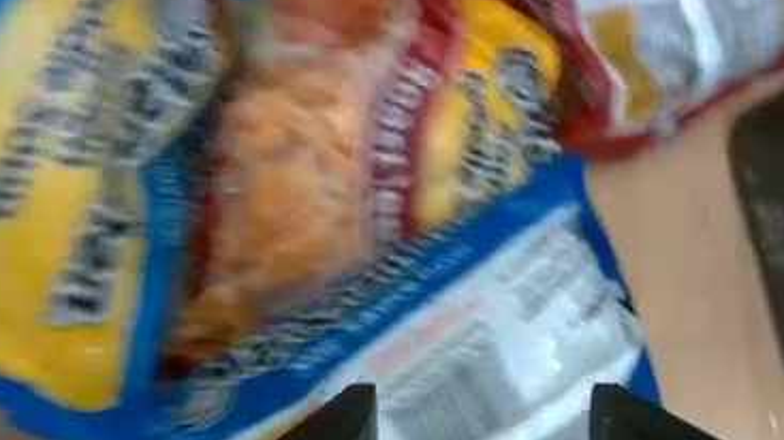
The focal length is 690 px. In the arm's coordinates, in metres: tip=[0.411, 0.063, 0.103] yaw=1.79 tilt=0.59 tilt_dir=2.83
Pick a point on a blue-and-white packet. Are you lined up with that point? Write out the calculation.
Blue-and-white packet: at (432, 421)
Going straight down, the gripper lands at: (392, 405)
Offset right in the picture ≈ 0.010 m
Offset up in the picture ≈ -0.004 m
Picture right, in the arm's axes = (cos(yaw), sin(yaw)) = (cos(1.79), sin(1.79)) = (-0.217, 0.976)
Picture up, in the arm's axes = (-sin(yaw), cos(yaw)) = (-0.976, -0.217)
Move = offset right × picture right + offset up × picture up = 0.010 × (-0.217, 0.976) + (-0.004) × (-0.976, -0.217) = (0.002, 0.011) m
Goal = tip + move = (0.411, 0.063) + (0.002, 0.011) = (0.413, 0.074) m
Length of the move = √(0.002² + 0.011²) = 0.011 m
Lined up (within 0.02 m)? 0.011 < 0.02, so yes
